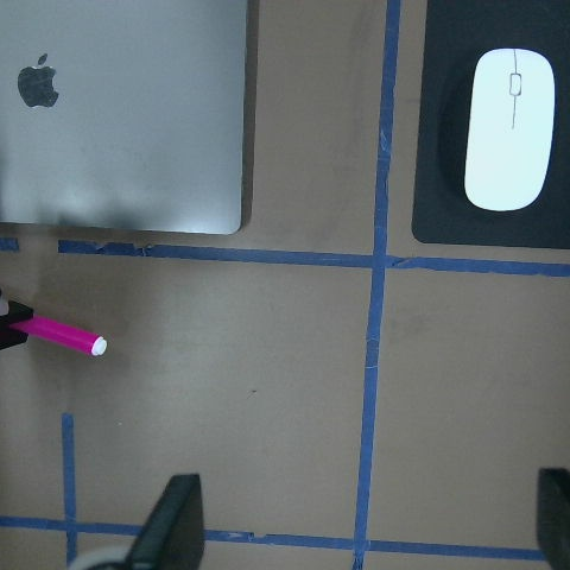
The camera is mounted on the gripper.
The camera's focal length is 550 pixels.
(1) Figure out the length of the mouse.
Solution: Looks like 4.4 in.
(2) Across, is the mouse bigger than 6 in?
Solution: nope
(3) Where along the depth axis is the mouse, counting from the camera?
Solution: That's 15.1 in.
